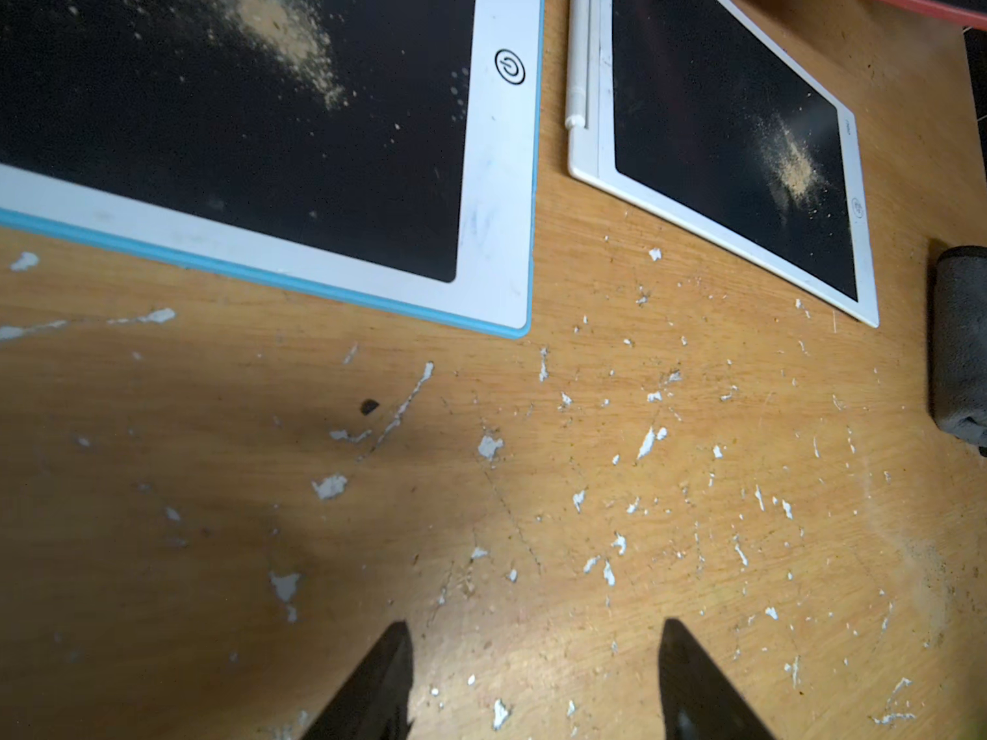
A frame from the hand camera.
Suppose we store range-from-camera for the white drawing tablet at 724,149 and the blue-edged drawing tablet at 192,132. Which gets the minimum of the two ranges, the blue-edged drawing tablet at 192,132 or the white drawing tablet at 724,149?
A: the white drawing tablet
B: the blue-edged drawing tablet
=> B
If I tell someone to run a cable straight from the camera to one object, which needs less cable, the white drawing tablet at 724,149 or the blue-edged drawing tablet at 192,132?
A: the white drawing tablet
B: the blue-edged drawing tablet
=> B
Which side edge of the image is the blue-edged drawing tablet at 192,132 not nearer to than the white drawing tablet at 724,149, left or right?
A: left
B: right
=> B
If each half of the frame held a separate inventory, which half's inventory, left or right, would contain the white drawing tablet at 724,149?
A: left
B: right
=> B
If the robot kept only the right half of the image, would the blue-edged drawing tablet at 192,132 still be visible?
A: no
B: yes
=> A
